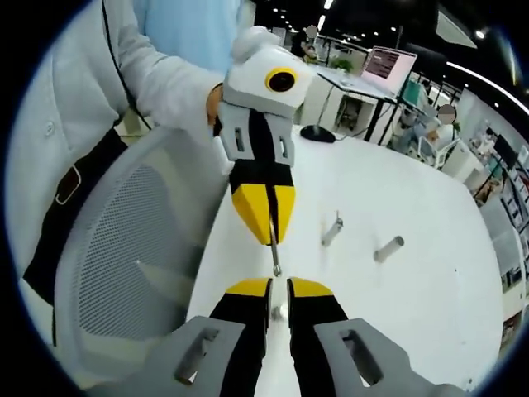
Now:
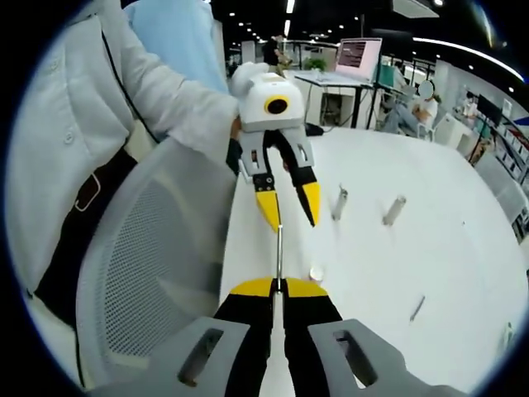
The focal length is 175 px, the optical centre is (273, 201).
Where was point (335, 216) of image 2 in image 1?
[324, 241]
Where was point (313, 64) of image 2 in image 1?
[340, 64]
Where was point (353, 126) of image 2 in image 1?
[366, 139]
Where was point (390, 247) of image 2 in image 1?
[374, 286]
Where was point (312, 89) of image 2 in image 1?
[332, 90]
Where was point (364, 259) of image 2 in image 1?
[343, 294]
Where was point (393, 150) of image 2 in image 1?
[404, 175]
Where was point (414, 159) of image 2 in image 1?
[423, 189]
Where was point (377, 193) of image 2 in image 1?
[376, 223]
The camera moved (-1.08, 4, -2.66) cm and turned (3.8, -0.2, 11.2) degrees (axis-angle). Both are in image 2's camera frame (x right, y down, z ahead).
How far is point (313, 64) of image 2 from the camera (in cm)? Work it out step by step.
Same point in image 1: (340, 64)
Lens distortion: too large to triangulate
Estimated depth ~ 212.2 cm
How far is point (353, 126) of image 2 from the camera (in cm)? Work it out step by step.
Same point in image 1: (366, 139)
Lens distortion: too large to triangulate
Estimated depth ~ 86.7 cm
